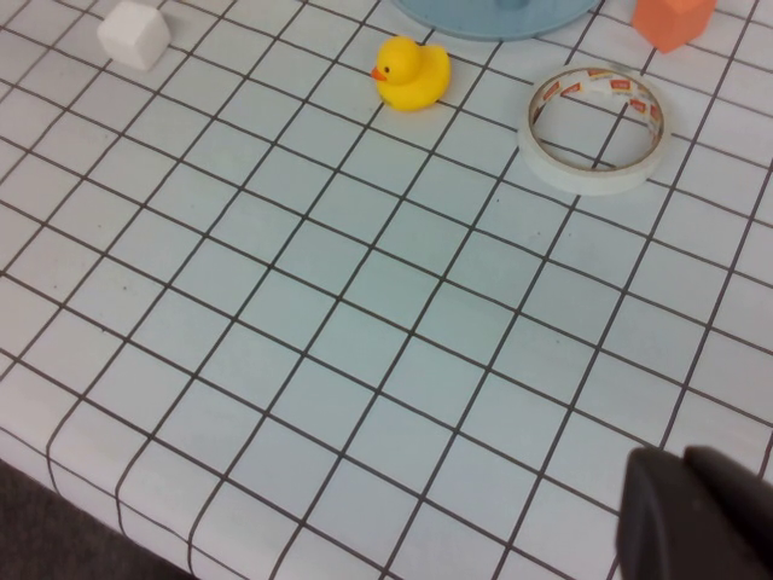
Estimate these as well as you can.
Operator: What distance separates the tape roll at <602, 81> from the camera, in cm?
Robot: 48.7 cm
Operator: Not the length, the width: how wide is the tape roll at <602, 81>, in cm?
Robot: 9.2 cm
